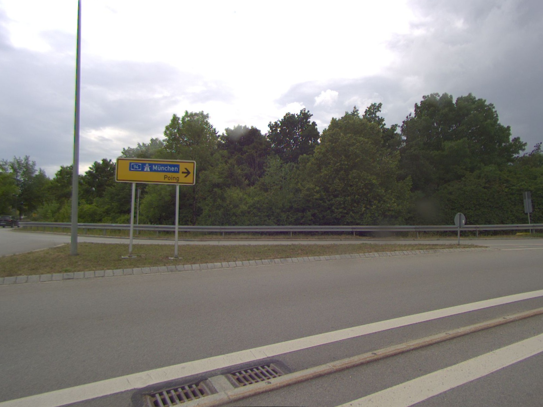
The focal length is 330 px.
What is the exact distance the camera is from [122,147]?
33883 millimetres

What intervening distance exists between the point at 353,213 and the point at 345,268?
540 inches

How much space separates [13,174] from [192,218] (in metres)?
47.8

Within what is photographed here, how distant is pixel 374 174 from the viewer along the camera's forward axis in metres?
23.6

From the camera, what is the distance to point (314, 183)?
22.9m

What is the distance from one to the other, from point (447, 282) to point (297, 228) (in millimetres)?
12853

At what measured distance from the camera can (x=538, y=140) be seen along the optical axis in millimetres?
30395

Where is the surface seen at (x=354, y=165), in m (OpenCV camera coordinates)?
(5.93, -2.62, 23.80)

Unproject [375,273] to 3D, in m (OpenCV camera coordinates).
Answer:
(2.40, 1.56, 7.69)

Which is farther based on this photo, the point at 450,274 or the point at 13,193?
the point at 13,193

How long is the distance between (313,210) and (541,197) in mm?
19332

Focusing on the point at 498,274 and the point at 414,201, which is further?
the point at 414,201

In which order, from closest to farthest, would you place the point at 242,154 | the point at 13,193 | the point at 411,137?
the point at 411,137, the point at 242,154, the point at 13,193

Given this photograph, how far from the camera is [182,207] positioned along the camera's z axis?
25.3 m

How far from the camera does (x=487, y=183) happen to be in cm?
2749

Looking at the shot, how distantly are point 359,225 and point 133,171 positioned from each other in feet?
46.9

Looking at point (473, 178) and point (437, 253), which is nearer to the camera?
point (437, 253)

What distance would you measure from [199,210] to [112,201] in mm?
9705

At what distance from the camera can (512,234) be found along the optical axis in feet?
71.0

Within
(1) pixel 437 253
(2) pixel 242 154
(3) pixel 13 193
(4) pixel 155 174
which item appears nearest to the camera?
(4) pixel 155 174

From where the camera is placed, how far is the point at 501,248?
12681mm

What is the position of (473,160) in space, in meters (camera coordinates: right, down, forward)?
(19.02, -3.89, 31.43)

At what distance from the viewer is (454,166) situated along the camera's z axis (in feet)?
98.4
